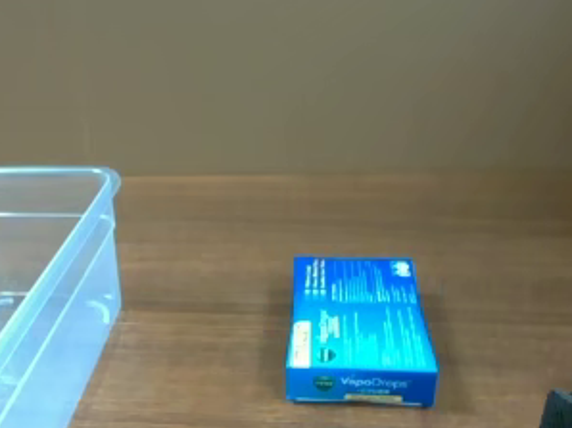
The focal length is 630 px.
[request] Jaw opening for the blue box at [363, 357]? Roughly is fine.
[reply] approx. 3 inches
